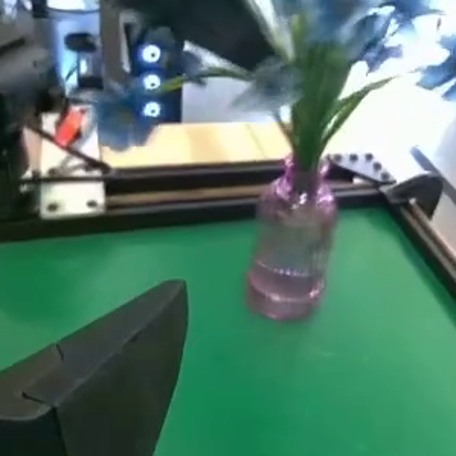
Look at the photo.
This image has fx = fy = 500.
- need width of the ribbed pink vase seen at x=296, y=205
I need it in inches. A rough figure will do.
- about 2 inches
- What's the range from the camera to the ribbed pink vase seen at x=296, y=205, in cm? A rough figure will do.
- about 34 centimeters
